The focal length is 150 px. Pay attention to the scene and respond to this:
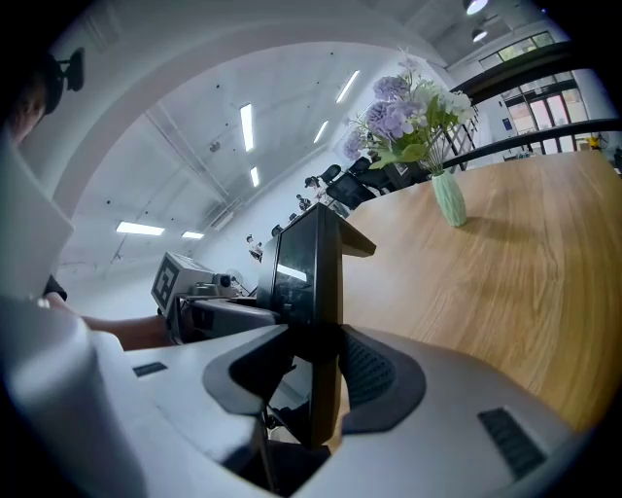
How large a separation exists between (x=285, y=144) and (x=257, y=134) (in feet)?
4.496

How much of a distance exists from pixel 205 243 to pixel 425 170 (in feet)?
18.927

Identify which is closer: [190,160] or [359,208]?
[359,208]

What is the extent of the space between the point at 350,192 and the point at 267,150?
3.624 m

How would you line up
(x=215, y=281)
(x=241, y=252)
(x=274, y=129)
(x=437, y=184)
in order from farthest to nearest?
1. (x=241, y=252)
2. (x=274, y=129)
3. (x=437, y=184)
4. (x=215, y=281)

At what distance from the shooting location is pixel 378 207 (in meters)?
0.708

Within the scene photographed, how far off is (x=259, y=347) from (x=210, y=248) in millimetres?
5619

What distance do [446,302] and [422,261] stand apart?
0.118 m

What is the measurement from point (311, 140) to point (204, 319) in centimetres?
607.4

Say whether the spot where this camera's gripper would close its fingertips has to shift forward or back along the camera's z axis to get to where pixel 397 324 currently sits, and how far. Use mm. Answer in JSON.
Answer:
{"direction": "forward", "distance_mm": 110}

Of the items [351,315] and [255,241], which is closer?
[351,315]

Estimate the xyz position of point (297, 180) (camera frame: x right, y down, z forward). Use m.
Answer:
(-0.568, -2.607, 5.067)

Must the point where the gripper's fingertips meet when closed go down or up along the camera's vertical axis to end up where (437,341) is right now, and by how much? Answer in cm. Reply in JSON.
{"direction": "down", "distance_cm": 7.1}

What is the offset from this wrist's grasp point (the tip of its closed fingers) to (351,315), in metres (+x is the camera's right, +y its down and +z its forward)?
(0.092, 0.091, 0.204)

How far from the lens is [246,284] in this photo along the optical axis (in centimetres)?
453.0

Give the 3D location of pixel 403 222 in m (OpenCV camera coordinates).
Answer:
(0.299, -0.097, 0.438)

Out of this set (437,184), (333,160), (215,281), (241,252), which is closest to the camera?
(215,281)

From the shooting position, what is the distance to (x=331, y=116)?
3.825m

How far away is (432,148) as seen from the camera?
0.601 ft

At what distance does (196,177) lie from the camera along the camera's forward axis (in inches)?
99.18

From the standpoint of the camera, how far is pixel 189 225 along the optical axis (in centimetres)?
361.3

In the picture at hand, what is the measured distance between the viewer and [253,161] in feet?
12.323

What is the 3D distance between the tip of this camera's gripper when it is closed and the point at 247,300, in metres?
0.123

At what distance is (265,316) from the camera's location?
117 mm

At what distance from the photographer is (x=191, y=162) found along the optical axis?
83.93 inches

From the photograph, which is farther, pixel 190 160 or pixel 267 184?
pixel 267 184

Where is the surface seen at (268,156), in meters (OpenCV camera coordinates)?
(-1.385, -2.962, 3.998)
